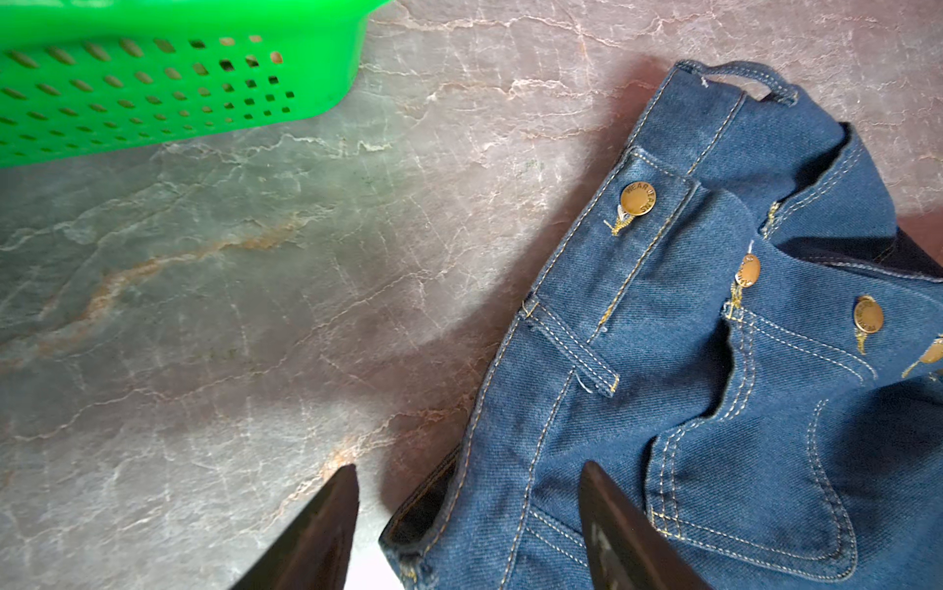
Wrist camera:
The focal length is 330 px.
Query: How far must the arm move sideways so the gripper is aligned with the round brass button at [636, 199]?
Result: Right 9.0cm.
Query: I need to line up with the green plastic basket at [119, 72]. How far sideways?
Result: Left 9.6cm.
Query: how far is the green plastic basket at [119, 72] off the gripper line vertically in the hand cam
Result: Up 9.8cm.
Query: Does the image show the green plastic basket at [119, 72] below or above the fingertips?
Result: Above.
